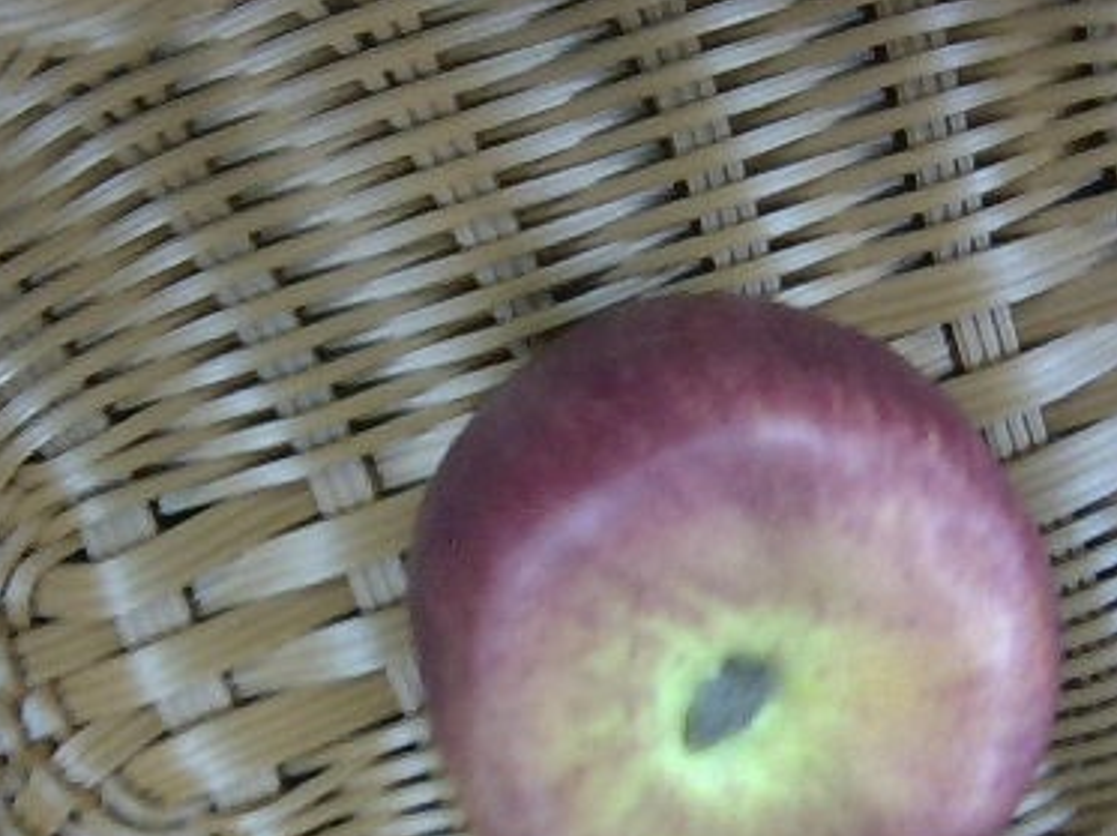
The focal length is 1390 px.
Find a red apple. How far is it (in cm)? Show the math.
Pixel: (735, 597)
Endpoints: (450, 767), (1010, 487)
Size in the image = sqrt((1010 - 450)**2 + (767 - 487)**2) = 626 px
Physical size ~ 6.6 cm
Depth = focal length * physical size / size in the image = 1390 * 6.6 / 626 = 14.7 cm
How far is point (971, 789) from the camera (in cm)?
14.7
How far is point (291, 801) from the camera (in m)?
0.216
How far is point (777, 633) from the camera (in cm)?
14.1
